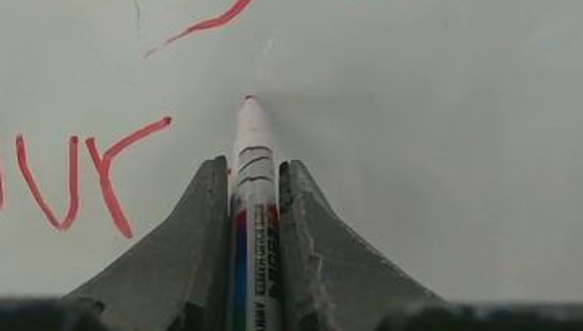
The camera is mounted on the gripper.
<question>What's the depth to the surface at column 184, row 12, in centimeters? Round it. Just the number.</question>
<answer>20</answer>
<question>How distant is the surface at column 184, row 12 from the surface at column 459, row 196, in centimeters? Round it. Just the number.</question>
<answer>10</answer>
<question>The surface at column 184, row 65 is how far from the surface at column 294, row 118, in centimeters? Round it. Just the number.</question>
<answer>4</answer>
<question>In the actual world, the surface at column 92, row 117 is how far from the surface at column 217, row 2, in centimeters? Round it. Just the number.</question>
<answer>6</answer>
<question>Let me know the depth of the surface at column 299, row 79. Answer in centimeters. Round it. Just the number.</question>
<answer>21</answer>
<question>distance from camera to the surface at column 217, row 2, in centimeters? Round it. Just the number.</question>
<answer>20</answer>
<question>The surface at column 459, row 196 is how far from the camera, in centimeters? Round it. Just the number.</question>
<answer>23</answer>
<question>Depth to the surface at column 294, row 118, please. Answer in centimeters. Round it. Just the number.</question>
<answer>22</answer>
